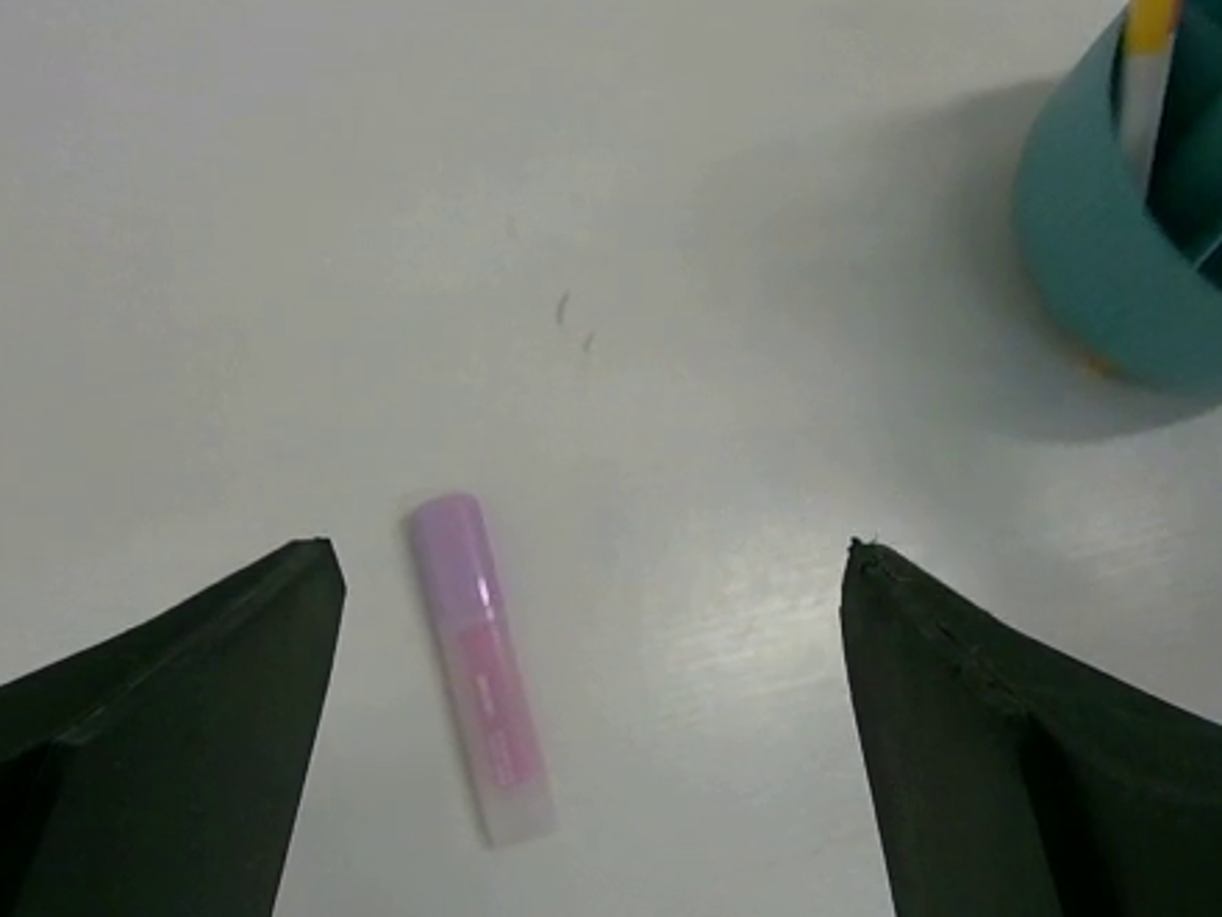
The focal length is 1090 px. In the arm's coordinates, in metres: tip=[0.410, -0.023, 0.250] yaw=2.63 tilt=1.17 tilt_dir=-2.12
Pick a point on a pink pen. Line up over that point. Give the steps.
Pink pen: at (456, 559)
Spot straight below the gripper: (557, 685)
Gap right in the picture ≈ -0.035 m
Gap up in the picture ≈ 0.042 m
Picture right, in the arm's axes = (cos(yaw), sin(yaw)) = (cos(2.63), sin(2.63)) = (-0.872, 0.490)
Picture up, in the arm's axes = (-sin(yaw), cos(yaw)) = (-0.490, -0.872)
Move = gap right × picture right + gap up × picture up = -0.035 × (-0.872, 0.490) + 0.042 × (-0.490, -0.872) = (0.010, -0.054) m
New position = tip + move = (0.410, -0.023) + (0.010, -0.054) = (0.420, -0.077) m
Length of the move = √(0.010² + (-0.054)²) = 0.055 m
Already lined up (within 0.02 m)? 0.055 ≥ 0.02, so no
